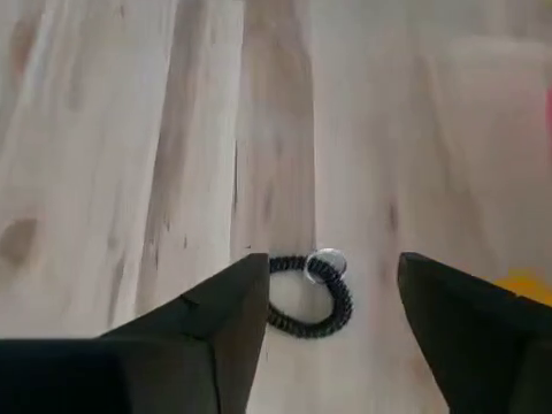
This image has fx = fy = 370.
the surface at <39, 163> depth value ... 226 mm
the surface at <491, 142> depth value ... 224 mm
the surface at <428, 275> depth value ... 87 mm
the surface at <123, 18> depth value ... 256 mm
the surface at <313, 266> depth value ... 205 mm
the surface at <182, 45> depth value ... 248 mm
